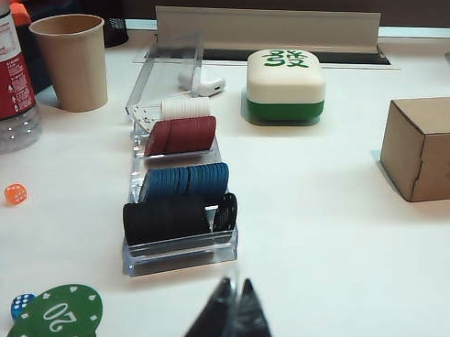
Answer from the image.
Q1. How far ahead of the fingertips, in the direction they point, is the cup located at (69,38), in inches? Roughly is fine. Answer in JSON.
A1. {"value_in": 14}

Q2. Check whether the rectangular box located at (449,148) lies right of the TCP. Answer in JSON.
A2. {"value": true}

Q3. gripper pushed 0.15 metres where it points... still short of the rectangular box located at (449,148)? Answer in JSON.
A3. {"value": true}

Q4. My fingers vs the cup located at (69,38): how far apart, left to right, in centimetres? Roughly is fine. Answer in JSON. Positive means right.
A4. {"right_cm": -20}

